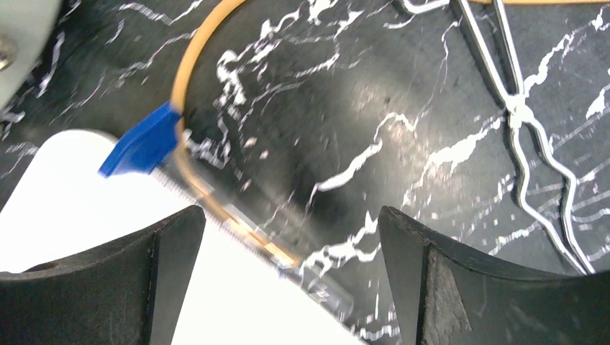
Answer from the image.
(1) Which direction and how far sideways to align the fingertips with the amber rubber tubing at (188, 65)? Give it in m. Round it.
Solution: From here, 0.06 m to the left.
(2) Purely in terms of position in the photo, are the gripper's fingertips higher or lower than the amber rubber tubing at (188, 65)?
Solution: In the photo, the gripper's fingertips appear lower than the amber rubber tubing at (188, 65).
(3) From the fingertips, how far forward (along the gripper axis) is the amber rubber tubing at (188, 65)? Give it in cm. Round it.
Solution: Around 9 cm forward.
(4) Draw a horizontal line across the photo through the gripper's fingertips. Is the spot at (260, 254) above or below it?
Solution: In the photo, the spot at (260, 254) is below the gripper's fingertips.
